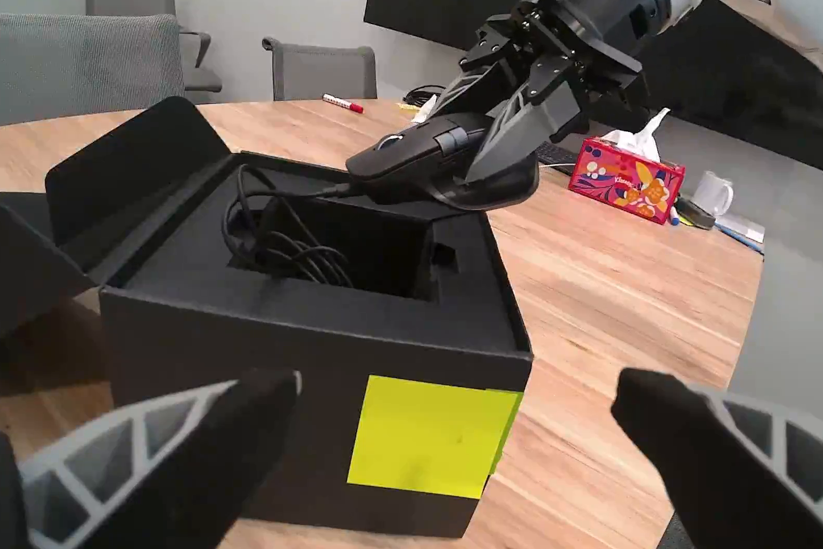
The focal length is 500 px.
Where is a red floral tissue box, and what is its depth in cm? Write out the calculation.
Position in the image: (625, 179)
Opposite edges: (586, 139), (684, 177)
Size in the image = sqrt((684 - 586)^2 + (177 - 139)^2) = 105 px
Physical size ≈ 22.5 cm
Depth = focal length * physical size / size in the image = 500 * 22.5 / 105 = 107.1 cm
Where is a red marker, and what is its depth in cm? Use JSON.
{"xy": [345, 103], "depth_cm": 134.6}
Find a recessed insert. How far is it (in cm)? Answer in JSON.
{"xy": [391, 249], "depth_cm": 40.1}
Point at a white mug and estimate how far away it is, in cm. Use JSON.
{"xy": [714, 191], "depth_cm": 124.2}
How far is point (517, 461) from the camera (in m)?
0.39
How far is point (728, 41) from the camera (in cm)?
117.2
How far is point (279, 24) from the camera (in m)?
2.12
